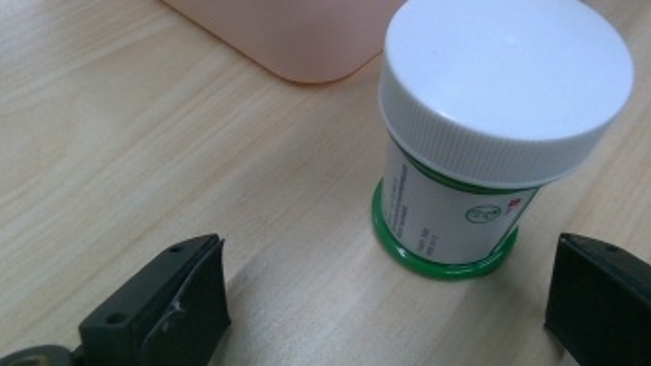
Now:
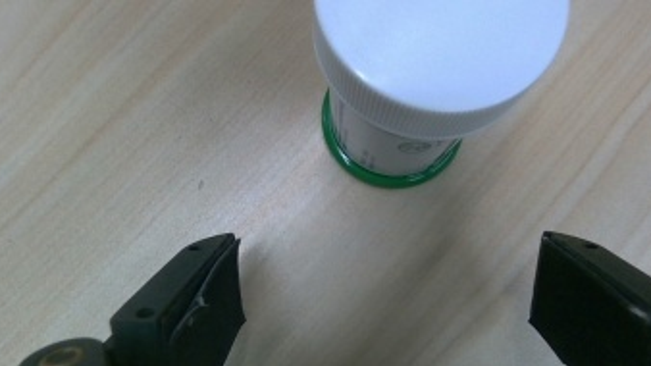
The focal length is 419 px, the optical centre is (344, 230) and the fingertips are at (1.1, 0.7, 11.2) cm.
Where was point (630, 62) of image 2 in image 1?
out of view
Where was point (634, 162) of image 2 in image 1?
out of view
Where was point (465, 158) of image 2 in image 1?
[523, 250]
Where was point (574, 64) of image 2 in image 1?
[615, 161]
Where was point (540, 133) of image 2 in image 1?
[597, 223]
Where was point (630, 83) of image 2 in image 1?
out of view
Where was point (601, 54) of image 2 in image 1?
[638, 152]
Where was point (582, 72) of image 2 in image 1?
[624, 167]
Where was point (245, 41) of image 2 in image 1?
[296, 150]
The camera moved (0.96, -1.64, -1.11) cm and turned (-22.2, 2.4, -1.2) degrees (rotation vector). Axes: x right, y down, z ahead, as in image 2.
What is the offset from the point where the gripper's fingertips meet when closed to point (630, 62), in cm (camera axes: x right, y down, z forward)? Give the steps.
Same point in image 1: out of view, so can't triangulate
Depth ≈ 12.4 cm
Right of the camera = (x − centre x) × depth ÷ focal length = (630 − 344) × 12.4 ÷ 419 = 8.5 cm
Down from the camera = (y − centre y) × depth ÷ focal length = (62 − 230) × 12.4 ÷ 419 = -5.0 cm
From the fingertips = (right, down, depth) − fingertips = (8.5, -5.0, 12.4) − (1.1, 0.7, 11.2) = (7.4, -5.7, 1.2) cm
Is that point where the fingertips would close? no
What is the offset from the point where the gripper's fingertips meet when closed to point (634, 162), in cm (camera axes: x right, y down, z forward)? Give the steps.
Same point in image 1: out of view, so can't triangulate
Depth ≈ 12.1 cm
Right of the camera = (x − centre x) × depth ÷ focal length = (634 − 344) × 12.1 ÷ 419 = 8.4 cm
Down from the camera = (y − centre y) × depth ÷ focal length = (162 − 230) × 12.1 ÷ 419 = -2.0 cm
From the fingertips = (right, down, depth) − fingertips = (8.4, -2.0, 12.1) − (1.1, 0.7, 11.2) = (7.3, -2.7, 0.9) cm
Is that point where the fingertips would close? no
